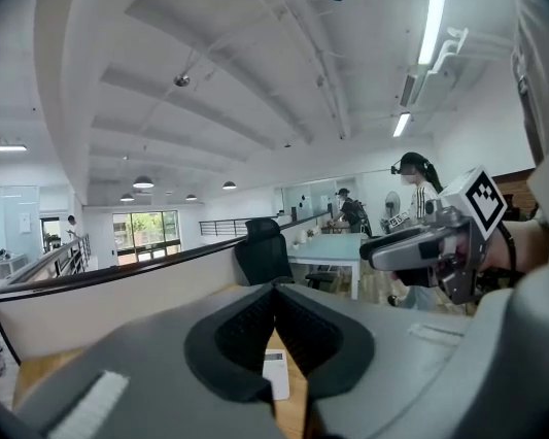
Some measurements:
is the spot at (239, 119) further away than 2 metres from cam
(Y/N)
Y.
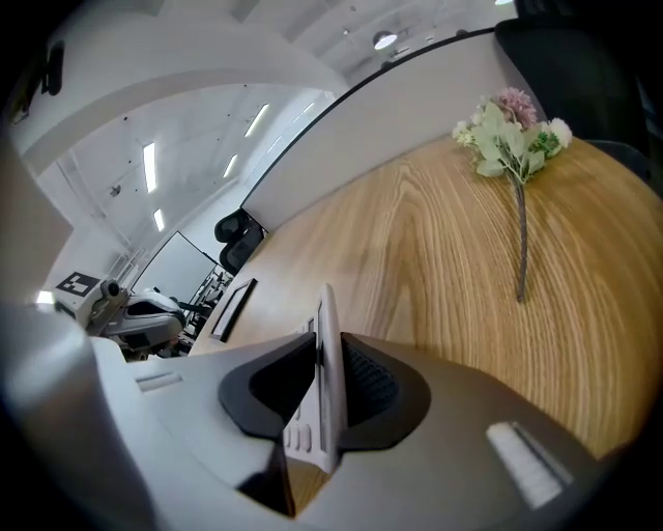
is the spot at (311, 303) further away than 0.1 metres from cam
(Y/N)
Y.
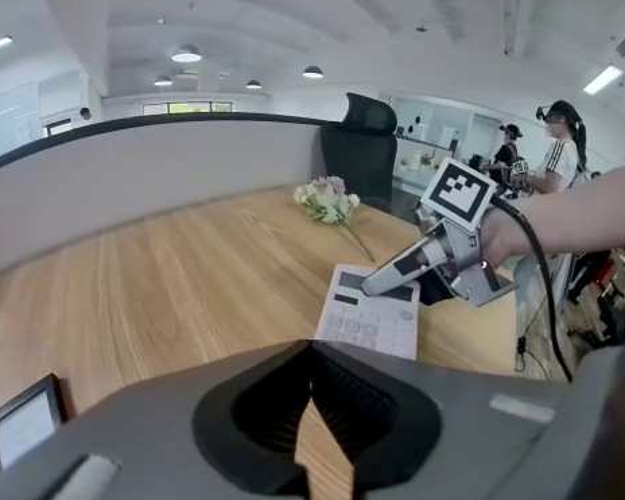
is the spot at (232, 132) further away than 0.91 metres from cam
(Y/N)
N.
